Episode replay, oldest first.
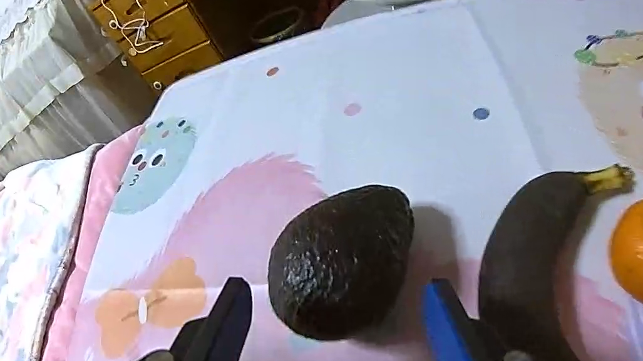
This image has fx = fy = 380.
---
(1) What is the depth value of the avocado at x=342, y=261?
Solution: About 0.143 m
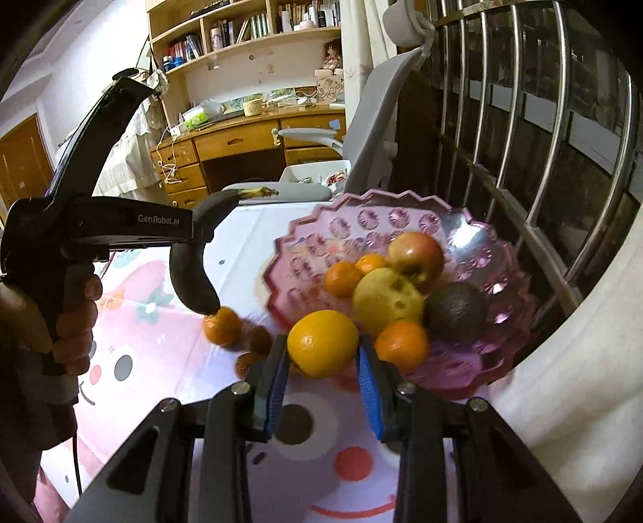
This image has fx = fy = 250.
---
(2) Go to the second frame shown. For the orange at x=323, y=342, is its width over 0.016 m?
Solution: Yes
